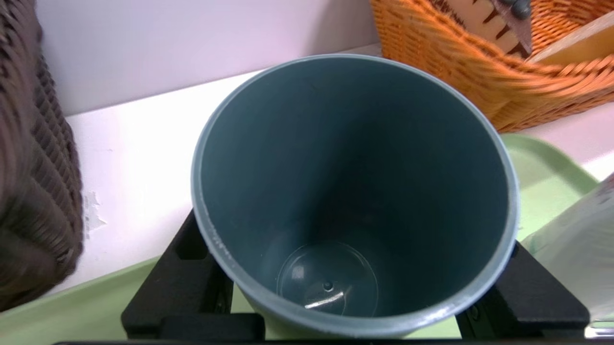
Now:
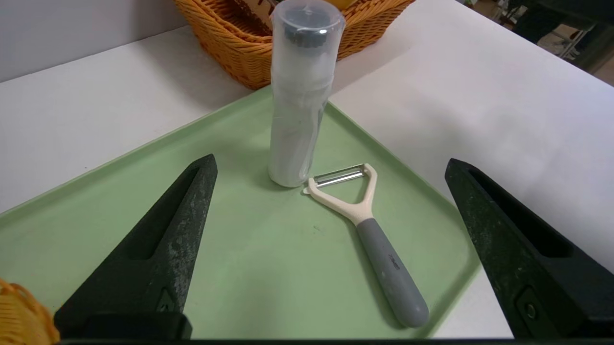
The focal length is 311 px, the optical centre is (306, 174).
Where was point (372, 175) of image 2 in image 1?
out of view
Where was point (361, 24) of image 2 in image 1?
out of view
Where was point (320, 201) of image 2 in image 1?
out of view
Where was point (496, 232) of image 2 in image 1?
on the gripper
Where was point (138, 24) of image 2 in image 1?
[318, 38]
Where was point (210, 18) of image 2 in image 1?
[451, 33]
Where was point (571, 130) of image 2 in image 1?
out of view
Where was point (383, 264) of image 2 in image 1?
out of view
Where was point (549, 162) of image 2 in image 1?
out of view
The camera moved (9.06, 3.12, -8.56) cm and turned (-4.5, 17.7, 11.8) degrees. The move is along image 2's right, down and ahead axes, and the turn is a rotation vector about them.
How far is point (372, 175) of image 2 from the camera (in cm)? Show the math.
In image 1: out of view, so can't triangulate
Depth ≈ 29.0 cm
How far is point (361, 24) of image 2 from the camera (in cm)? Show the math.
In image 1: out of view, so can't triangulate
Depth ≈ 35.3 cm
